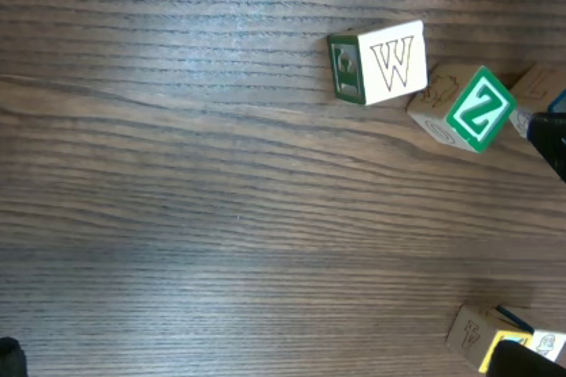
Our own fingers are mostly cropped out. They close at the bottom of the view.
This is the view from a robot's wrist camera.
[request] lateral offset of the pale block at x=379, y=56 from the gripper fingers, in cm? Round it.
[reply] Something like 5 cm right.
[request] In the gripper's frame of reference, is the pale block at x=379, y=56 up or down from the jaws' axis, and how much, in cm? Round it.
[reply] You'd move 5 cm up.
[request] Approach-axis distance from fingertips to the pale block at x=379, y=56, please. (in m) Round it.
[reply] 0.12 m ahead.
